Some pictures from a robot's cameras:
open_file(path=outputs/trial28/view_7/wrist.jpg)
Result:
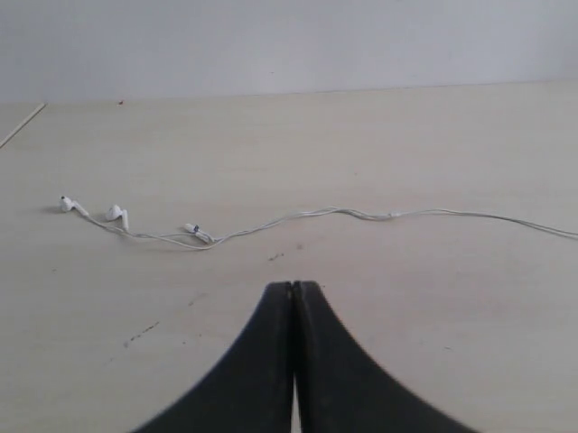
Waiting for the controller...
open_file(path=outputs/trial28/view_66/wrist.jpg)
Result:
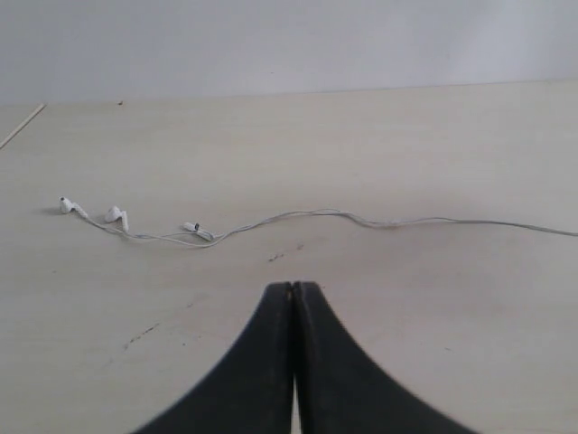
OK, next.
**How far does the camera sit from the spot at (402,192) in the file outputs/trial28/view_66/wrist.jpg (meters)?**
Around 0.459 metres

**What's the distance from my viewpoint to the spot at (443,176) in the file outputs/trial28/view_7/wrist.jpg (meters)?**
Around 0.480 metres

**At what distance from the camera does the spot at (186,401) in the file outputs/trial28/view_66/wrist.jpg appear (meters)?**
Around 0.067 metres

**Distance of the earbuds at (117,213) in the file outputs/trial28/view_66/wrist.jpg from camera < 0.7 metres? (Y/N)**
Y

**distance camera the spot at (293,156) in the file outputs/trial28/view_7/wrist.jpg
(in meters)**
Around 0.533 metres

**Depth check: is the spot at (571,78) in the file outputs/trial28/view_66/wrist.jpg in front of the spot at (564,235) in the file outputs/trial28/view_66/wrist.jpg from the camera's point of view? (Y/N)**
N

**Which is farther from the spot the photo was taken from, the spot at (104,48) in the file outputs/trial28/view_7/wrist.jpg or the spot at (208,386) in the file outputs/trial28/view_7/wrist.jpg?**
The spot at (104,48) in the file outputs/trial28/view_7/wrist.jpg

